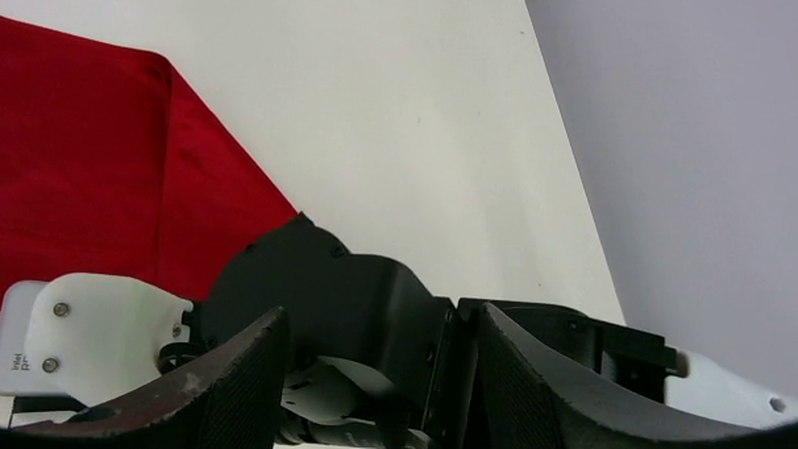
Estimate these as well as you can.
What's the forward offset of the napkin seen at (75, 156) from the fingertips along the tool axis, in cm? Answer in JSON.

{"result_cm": 21.2}

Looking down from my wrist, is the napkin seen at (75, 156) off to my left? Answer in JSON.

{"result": true}

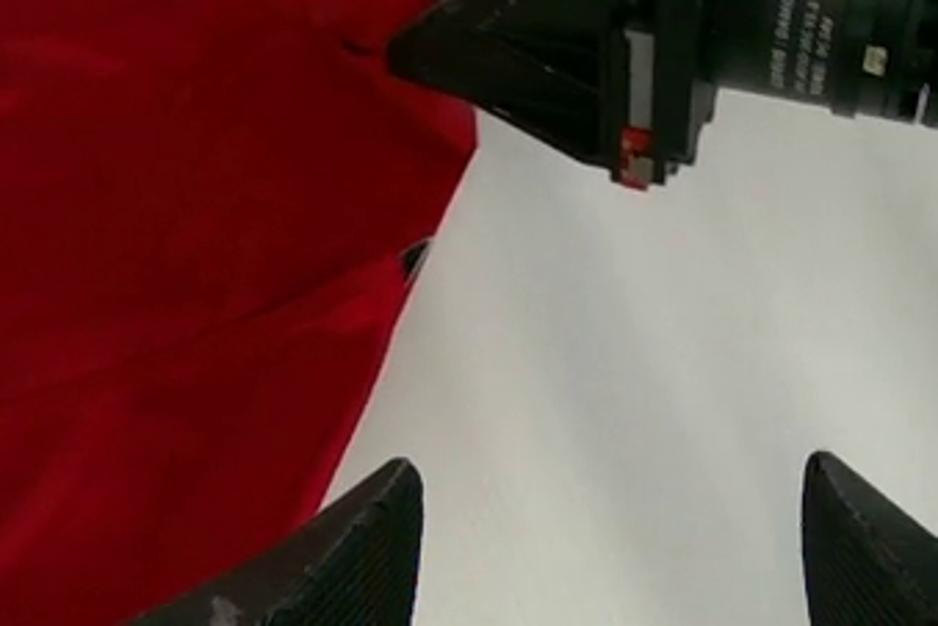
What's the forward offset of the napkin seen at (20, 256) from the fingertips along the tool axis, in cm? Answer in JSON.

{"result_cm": 16.4}

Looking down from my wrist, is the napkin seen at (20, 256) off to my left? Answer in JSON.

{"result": true}

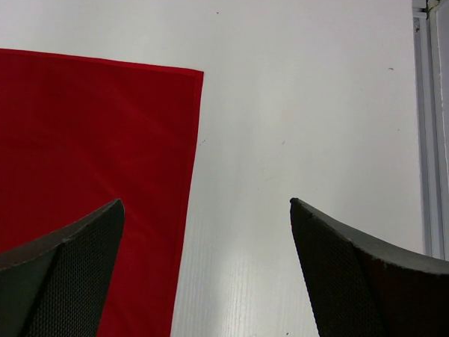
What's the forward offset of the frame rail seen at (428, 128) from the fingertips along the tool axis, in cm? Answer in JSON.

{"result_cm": 20.6}

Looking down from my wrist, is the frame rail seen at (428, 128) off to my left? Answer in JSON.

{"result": false}

